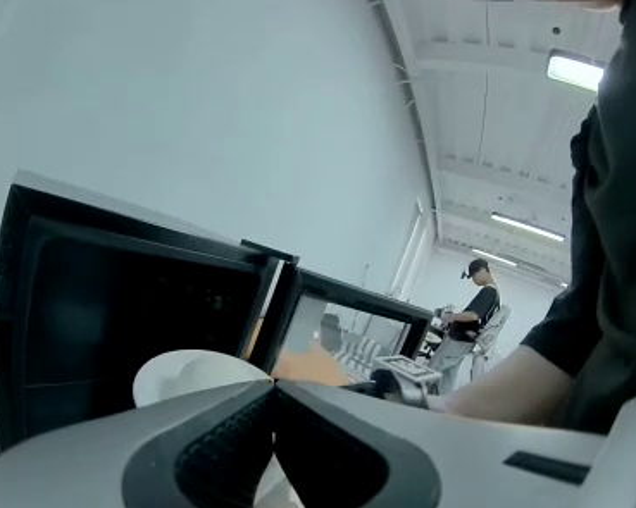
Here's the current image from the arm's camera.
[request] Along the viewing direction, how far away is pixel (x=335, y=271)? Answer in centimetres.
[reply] 188.4 cm
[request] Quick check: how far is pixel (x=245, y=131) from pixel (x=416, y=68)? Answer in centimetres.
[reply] 163.9 cm
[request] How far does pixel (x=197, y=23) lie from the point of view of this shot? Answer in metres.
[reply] 0.580 m
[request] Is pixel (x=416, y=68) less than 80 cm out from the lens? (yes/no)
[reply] no
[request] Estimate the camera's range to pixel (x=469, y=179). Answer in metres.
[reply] 3.269 m
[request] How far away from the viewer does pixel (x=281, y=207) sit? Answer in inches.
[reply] 47.2 in
